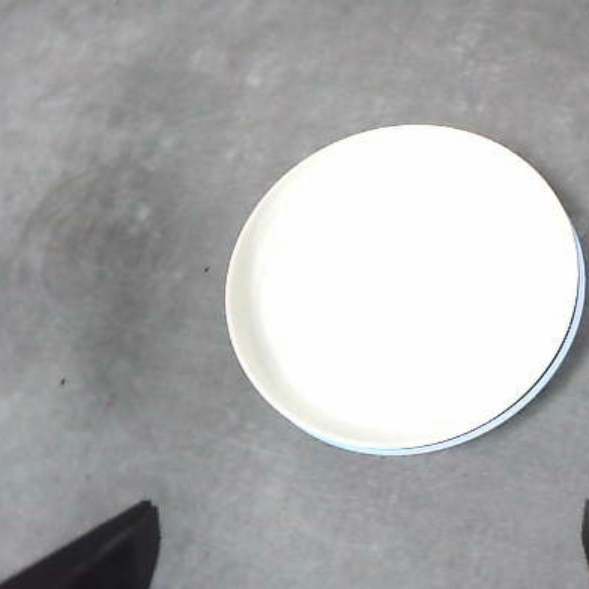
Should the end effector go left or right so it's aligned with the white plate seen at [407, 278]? right
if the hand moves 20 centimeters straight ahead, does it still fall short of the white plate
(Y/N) Y
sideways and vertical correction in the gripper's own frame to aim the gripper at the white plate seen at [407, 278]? right: 2.3 centimeters, down: 3.3 centimeters
